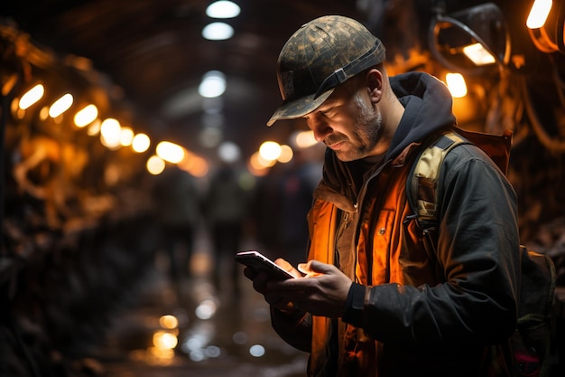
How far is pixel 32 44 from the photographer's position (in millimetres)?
8031

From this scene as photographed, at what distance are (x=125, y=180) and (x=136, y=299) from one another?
224 inches

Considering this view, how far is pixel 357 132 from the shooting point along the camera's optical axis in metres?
2.88

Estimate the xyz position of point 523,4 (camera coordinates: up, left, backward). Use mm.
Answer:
(1300, -1706, -5293)

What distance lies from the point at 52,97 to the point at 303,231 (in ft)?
13.0

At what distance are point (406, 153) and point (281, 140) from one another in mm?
20903

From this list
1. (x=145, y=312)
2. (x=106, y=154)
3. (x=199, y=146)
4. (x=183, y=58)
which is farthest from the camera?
(x=199, y=146)

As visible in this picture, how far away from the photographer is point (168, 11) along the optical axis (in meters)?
13.1

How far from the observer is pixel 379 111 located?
2898 mm

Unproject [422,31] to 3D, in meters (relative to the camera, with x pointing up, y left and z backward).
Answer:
(1.46, -1.31, -6.95)

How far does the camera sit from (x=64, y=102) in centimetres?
955

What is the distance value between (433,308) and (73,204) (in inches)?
404

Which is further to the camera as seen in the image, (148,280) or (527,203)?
(148,280)

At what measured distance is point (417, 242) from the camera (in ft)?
8.66

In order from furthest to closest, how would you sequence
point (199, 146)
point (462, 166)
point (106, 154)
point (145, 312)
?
1. point (199, 146)
2. point (106, 154)
3. point (145, 312)
4. point (462, 166)

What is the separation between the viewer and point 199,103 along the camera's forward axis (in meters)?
30.4

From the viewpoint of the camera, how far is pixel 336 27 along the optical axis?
2803 millimetres

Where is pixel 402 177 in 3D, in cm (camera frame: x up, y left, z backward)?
(4, -44, -274)

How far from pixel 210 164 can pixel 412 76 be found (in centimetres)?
4617

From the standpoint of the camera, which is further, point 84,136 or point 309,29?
point 84,136

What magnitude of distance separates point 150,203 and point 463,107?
15166 millimetres

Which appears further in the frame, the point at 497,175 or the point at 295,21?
the point at 295,21

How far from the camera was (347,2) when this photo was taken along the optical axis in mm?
9547
